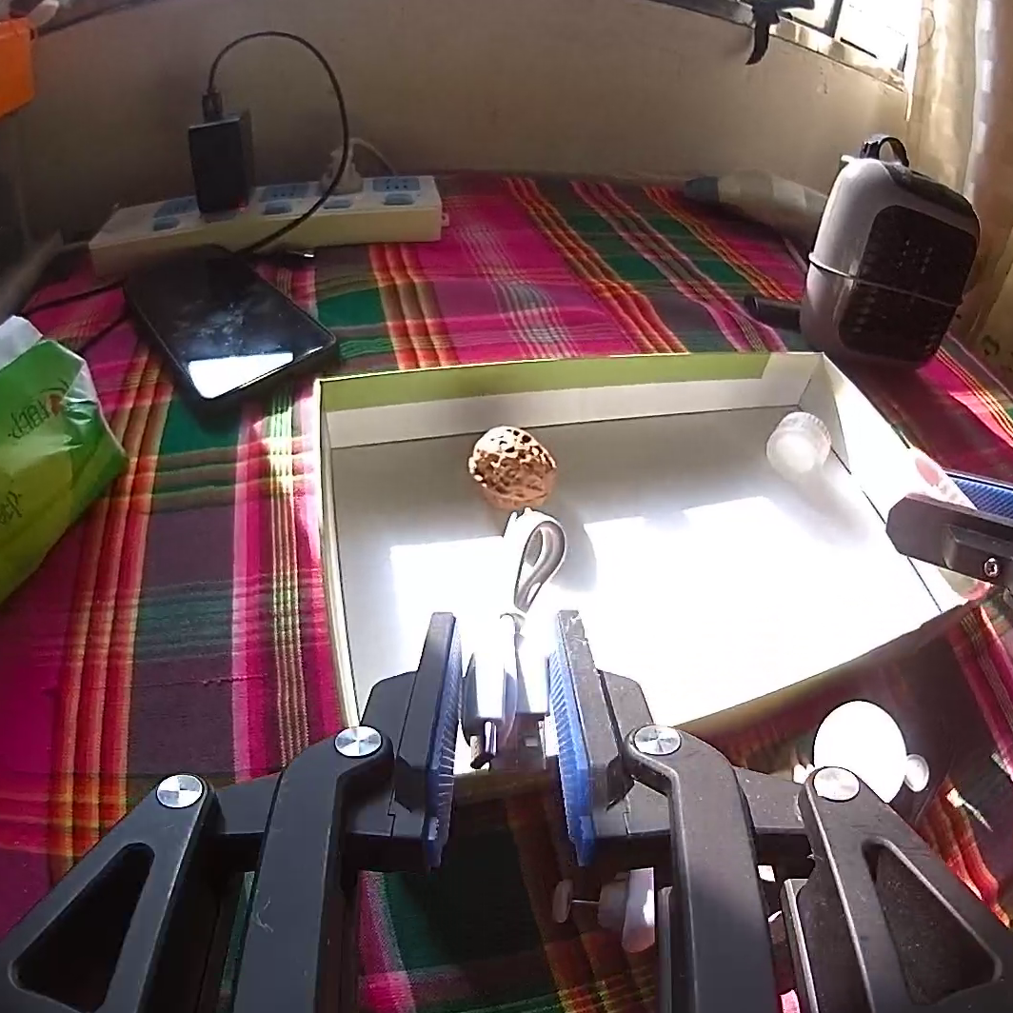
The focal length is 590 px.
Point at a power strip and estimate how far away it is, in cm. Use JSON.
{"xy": [395, 206], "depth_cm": 35.9}
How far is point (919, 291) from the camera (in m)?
0.282
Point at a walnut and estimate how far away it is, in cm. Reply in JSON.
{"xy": [511, 464], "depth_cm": 20.1}
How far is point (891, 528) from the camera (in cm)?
15.0
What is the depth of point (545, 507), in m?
0.219
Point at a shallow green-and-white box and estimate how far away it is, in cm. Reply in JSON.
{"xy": [723, 585], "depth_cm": 20.4}
